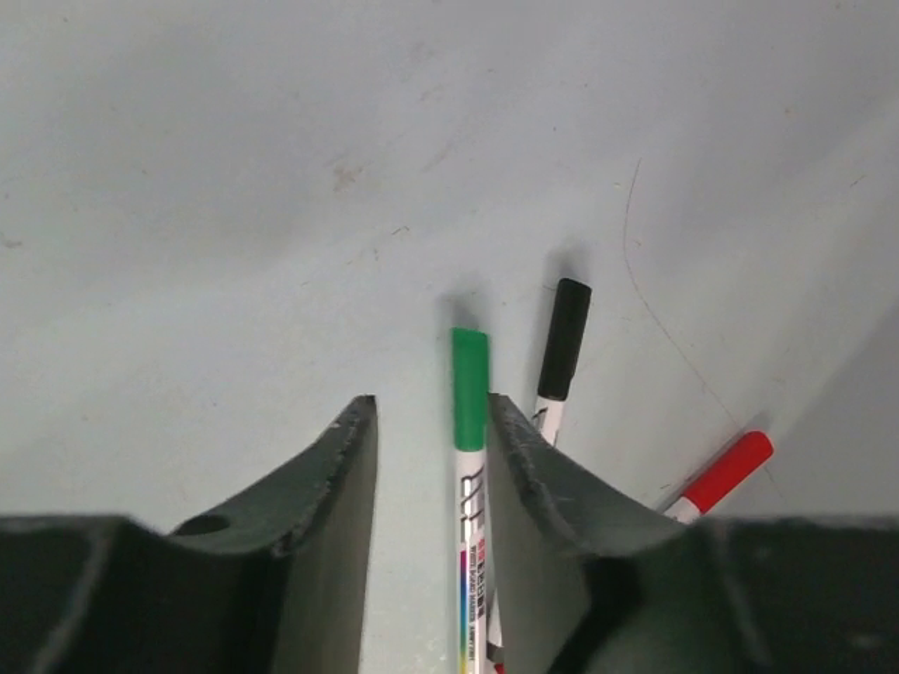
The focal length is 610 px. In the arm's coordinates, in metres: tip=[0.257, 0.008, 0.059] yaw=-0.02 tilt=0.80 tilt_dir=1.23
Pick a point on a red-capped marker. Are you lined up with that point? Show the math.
Red-capped marker: pixel (724, 469)
Going straight down, the gripper lands at: (383, 377)
Gap right in the picture ≈ 0.138 m
Gap up in the picture ≈ -0.044 m
Picture right, in the arm's axes = (cos(yaw), sin(yaw)) = (cos(-0.02), sin(-0.02)) = (1.000, -0.020)
Picture up, in the arm's axes = (-sin(yaw), cos(yaw)) = (0.020, 1.000)
Move = gap right × picture right + gap up × picture up = 0.138 × (1.000, -0.020) + (-0.044) × (0.020, 1.000) = (0.137, -0.047) m
New position = tip + move = (0.257, 0.008) + (0.137, -0.047) = (0.394, -0.039) m
Length of the move = √(0.137² + (-0.047)²) = 0.145 m
Lined up (within 0.02 m)? 0.145 ≥ 0.02, so no
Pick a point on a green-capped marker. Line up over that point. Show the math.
Green-capped marker: pixel (471, 407)
Going straight down, the gripper lands at: (383, 377)
Gap right in the picture ≈ 0.030 m
Gap up in the picture ≈ -0.011 m
Picture right, in the arm's axes = (cos(yaw), sin(yaw)) = (cos(-0.02), sin(-0.02)) = (1.000, -0.020)
Picture up, in the arm's axes = (-sin(yaw), cos(yaw)) = (0.020, 1.000)
Move = gap right × picture right + gap up × picture up = 0.030 × (1.000, -0.020) + (-0.011) × (0.020, 1.000) = (0.030, -0.012) m
New position = tip + move = (0.257, 0.008) + (0.030, -0.012) = (0.287, -0.004) m
Length of the move = √(0.030² + (-0.012)²) = 0.032 m
Lined up already (within 0.02 m)? 0.032 ≥ 0.02, so no
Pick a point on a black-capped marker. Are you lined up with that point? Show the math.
Black-capped marker: pixel (563, 344)
Going straight down, the gripper lands at: (383, 377)
Gap right in the picture ≈ 0.063 m
Gap up in the picture ≈ 0.009 m
Picture right, in the arm's axes = (cos(yaw), sin(yaw)) = (cos(-0.02), sin(-0.02)) = (1.000, -0.020)
Picture up, in the arm's axes = (-sin(yaw), cos(yaw)) = (0.020, 1.000)
Move = gap right × picture right + gap up × picture up = 0.063 × (1.000, -0.020) + 0.009 × (0.020, 1.000) = (0.063, 0.008) m
New position = tip + move = (0.257, 0.008) + (0.063, 0.008) = (0.320, 0.016) m
Length of the move = √(0.063² + 0.008²) = 0.064 m
Lined up (within 0.02 m)? 0.064 ≥ 0.02, so no
